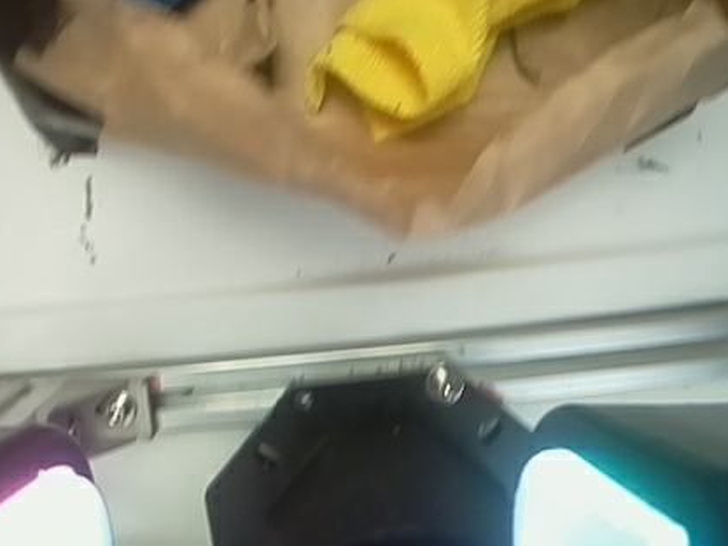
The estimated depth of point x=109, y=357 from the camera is 11.3 inches.
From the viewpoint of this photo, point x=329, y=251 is 10.9 inches away.
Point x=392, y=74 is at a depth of 8.3 inches.
